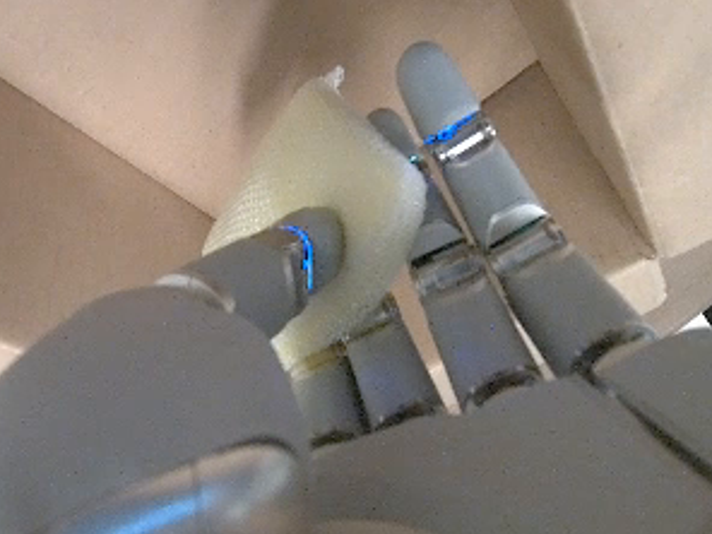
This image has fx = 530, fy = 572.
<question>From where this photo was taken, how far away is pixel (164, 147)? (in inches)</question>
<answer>~11.6 in</answer>
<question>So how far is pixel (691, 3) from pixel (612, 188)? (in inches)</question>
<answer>~4.8 in</answer>
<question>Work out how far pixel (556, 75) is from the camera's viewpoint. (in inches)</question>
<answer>~9.6 in</answer>
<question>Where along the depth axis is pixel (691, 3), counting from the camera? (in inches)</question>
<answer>~5.6 in</answer>
